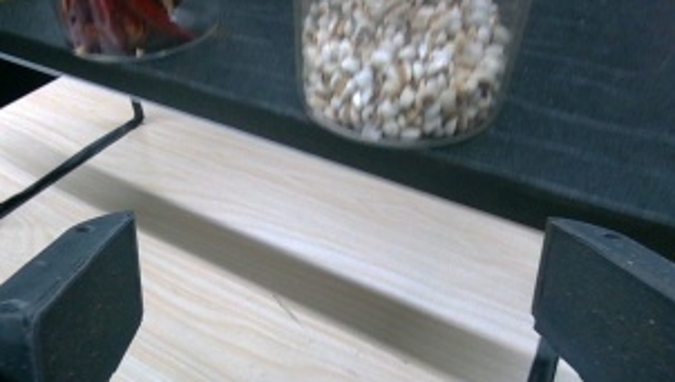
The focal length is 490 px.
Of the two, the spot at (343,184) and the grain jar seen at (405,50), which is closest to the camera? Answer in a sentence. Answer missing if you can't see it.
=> The grain jar seen at (405,50) is nearer.
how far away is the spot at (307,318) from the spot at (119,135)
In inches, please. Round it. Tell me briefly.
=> About 12 inches.
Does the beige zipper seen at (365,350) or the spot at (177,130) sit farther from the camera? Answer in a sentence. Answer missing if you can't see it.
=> missing
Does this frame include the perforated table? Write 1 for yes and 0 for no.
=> 0
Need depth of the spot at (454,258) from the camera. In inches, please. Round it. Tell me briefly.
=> 16 inches, roughly.
